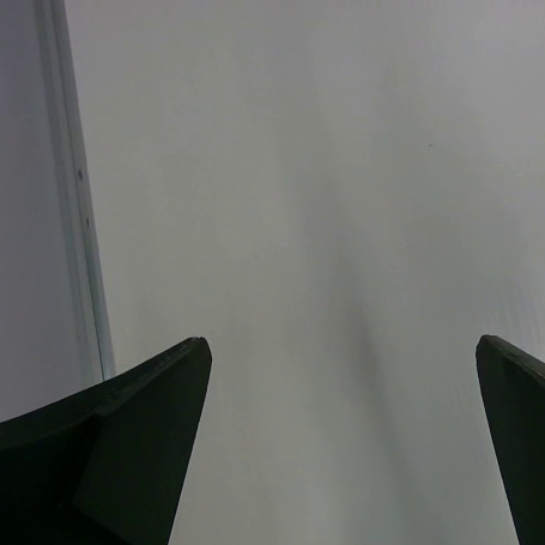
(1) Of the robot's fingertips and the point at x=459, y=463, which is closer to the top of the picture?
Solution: the robot's fingertips
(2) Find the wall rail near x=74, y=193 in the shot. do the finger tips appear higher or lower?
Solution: lower
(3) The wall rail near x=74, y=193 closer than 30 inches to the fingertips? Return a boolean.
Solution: true
